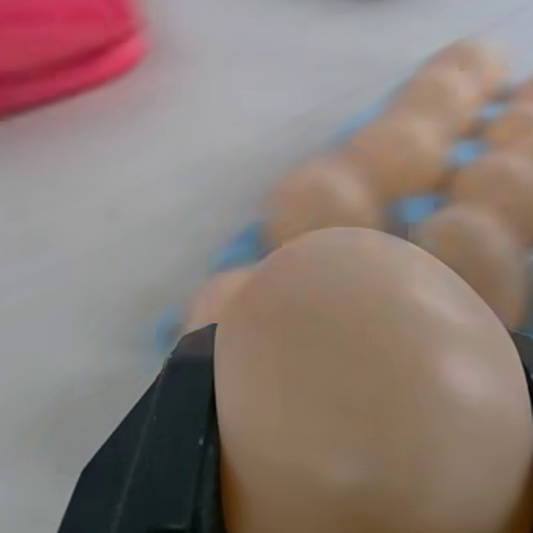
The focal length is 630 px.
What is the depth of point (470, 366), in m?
0.07
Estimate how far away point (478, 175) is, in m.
0.22
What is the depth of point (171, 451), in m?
0.06
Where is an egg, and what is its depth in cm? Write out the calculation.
Position in the image: (371, 431)
Endpoints: (222, 457), (528, 407)
Apparent span = sqrt((528 - 222)^2 + (457 - 407)^2) = 310 px
True span: about 3.4 cm
Depth = focal length * true span / apparent span = 630 * 3.4 / 310 = 6.9 cm
